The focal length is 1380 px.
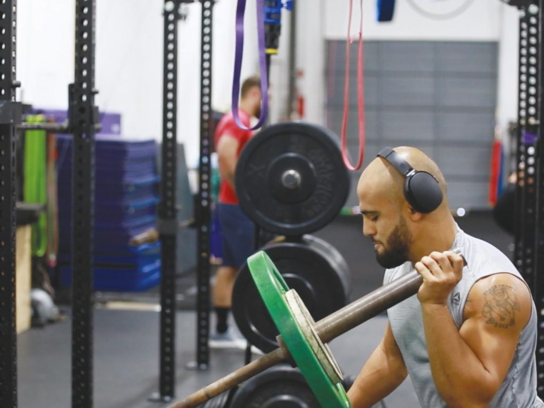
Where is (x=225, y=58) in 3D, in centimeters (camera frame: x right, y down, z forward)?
(-52, -163, 1536)

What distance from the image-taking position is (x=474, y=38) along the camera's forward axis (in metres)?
21.0

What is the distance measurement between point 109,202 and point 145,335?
216 centimetres

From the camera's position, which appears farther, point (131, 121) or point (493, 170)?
point (493, 170)

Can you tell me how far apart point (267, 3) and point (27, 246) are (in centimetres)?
435

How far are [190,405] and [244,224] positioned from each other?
4764 millimetres

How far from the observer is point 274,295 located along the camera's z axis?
2.46m

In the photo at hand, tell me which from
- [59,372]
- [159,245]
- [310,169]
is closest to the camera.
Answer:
[310,169]

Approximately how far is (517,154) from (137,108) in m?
6.41

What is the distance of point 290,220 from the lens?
17.3 ft

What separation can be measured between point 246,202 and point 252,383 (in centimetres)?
89

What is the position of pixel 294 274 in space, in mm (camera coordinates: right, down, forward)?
(84, 268, 5235)

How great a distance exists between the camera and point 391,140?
21.5m

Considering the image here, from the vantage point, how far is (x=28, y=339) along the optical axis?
8004 millimetres

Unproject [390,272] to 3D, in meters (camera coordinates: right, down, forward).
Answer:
(0.29, 0.17, 3.43)

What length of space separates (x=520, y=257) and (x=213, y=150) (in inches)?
309

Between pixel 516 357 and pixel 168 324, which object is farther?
pixel 168 324

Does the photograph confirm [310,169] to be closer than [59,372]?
Yes

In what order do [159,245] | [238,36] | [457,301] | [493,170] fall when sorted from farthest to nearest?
[493,170] > [159,245] > [238,36] > [457,301]

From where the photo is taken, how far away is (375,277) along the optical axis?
1166cm

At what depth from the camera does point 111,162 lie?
400 inches

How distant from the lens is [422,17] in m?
21.3

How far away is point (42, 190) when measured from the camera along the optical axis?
356 inches
